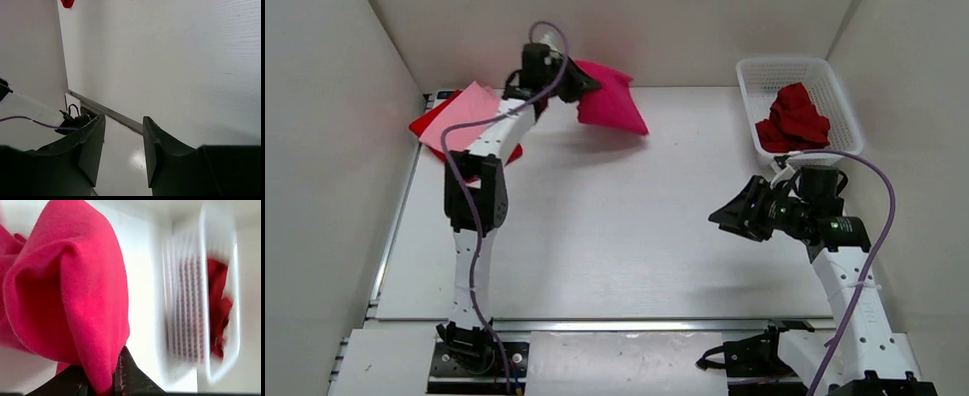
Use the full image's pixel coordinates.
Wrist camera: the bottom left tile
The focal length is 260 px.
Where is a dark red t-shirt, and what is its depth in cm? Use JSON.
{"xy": [216, 305], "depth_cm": 60.5}
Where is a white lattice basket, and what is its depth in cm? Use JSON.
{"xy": [188, 312], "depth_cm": 53.8}
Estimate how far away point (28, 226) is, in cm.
30.2
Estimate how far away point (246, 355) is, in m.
0.702
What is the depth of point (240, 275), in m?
0.692
